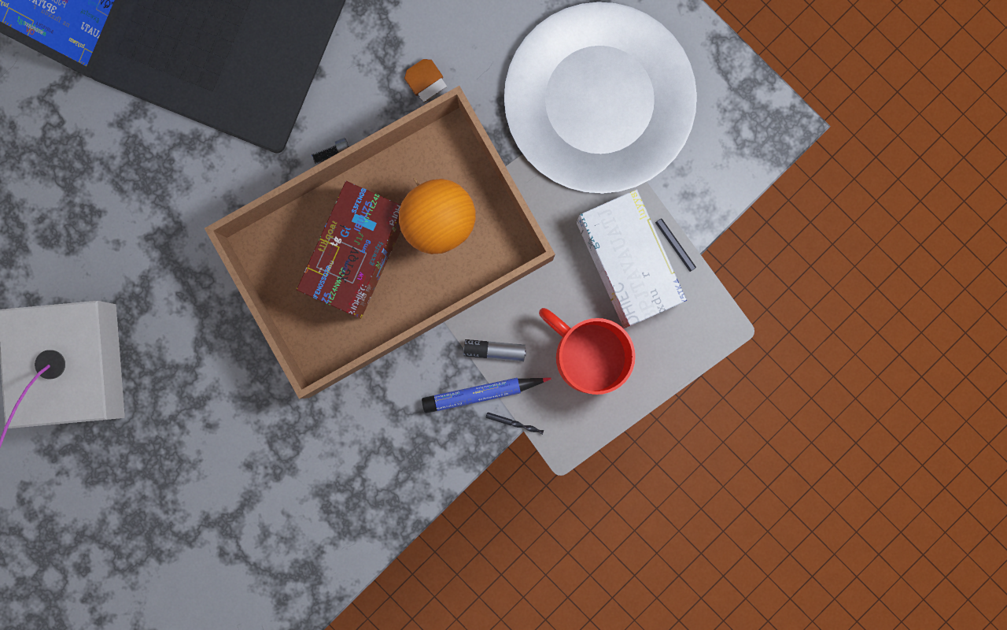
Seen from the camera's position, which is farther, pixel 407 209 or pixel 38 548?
pixel 38 548

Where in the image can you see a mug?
[592,353]

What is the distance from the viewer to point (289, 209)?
5.029 ft

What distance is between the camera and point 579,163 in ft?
5.012

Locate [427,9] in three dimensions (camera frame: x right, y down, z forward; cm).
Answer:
(-8.2, -33.2, 154.7)

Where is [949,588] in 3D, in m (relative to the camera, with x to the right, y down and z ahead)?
(0.767, 0.470, 2.451)

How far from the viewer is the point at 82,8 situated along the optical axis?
4.916ft

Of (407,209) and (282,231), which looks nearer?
(407,209)

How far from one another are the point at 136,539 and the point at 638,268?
1.987ft

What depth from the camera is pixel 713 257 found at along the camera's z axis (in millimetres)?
2479

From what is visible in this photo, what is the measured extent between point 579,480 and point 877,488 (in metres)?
0.515

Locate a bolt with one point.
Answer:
(331, 151)

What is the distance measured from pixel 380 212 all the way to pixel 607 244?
0.771ft

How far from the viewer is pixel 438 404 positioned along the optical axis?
1.509 metres

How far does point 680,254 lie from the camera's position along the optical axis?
5.006 ft

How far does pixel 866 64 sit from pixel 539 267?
120.9cm

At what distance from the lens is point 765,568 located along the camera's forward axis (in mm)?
2454

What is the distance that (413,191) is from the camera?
142.8 cm
